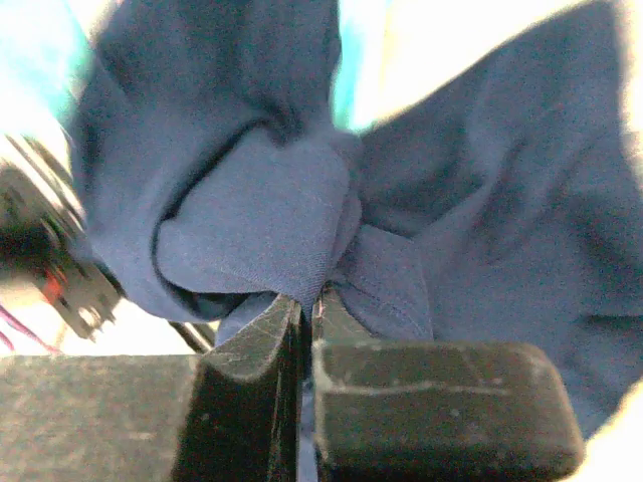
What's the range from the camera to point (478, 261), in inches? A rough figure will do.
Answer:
About 10 inches from the camera.
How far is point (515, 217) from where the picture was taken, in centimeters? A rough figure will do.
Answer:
It's about 25 centimeters away.
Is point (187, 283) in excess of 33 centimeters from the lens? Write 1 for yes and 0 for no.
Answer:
0
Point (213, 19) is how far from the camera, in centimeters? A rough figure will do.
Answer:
Looks like 26 centimeters.
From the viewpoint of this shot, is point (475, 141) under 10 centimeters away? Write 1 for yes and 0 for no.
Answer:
0
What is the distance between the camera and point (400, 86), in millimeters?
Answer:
The camera is 275 millimeters from point (400, 86).
